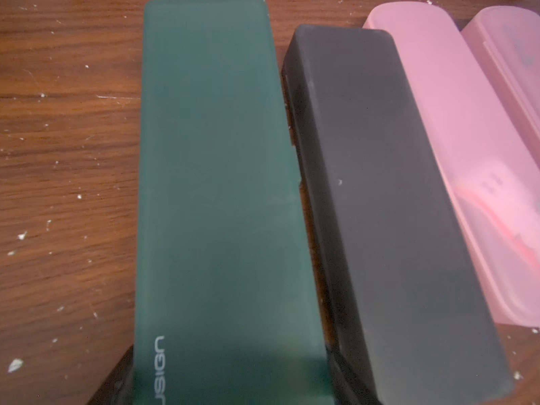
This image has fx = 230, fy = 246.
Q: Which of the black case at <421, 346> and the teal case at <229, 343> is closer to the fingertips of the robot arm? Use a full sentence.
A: Comparing the black case at <421, 346> with the teal case at <229, 343>, the fingertips are nearer to the teal case.
